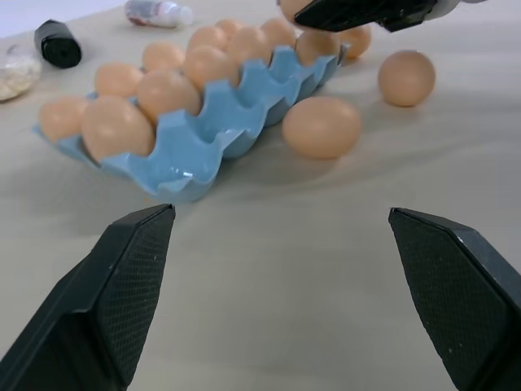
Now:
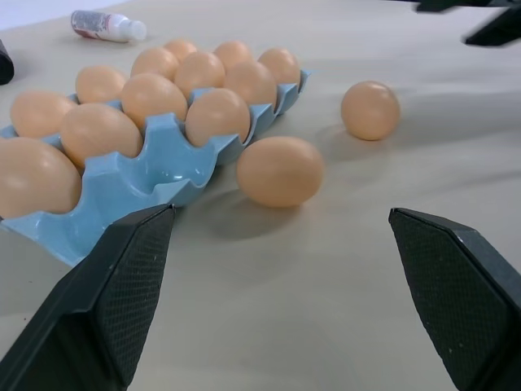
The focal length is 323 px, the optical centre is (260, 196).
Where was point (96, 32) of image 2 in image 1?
[148, 19]
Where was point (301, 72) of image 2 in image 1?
[341, 45]
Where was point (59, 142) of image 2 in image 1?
[136, 101]
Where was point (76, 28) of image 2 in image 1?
[130, 16]
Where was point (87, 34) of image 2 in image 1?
[140, 21]
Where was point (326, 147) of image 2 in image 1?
[363, 113]
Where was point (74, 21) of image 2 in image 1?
[128, 10]
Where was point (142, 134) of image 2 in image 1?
[201, 97]
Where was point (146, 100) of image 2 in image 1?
[204, 68]
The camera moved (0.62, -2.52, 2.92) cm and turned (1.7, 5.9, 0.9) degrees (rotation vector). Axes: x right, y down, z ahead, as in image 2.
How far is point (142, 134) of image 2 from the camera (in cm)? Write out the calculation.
In image 1: (201, 97)
Lens distortion: small
Corrected for the turn = (201, 97) rotated by (-1.7, -5.9, -0.9) degrees = (165, 106)
Parallax in y = 106 - 134 = -28 px
Pixels from centre = 106 - 196 = -90 px
Depth = (focal length · move down - pixels from centre · move ahead) / parallax = (323 · (-2.52) - (-90) · 2.92) / (-28) = (-813.96 - (-262.8)) / (-28) = -551.16 / (-28) = 19.7 cm
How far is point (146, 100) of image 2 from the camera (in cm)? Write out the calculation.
In image 1: (204, 68)
Lens distortion: small
Corrected for the turn = (204, 68) rotated by (-1.7, -5.9, -0.9) degrees = (168, 77)
Parallax in y = 77 - 100 = -23 px
Pixels from centre = 77 - 196 = -119 px
Depth = (focal length · move down - pixels from centre · move ahead) / parallax = (323 · (-2.52) - (-119) · 2.92) / (-23) = (-813.96 - (-347.48)) / (-23) = -466.48 / (-23) = 20.3 cm
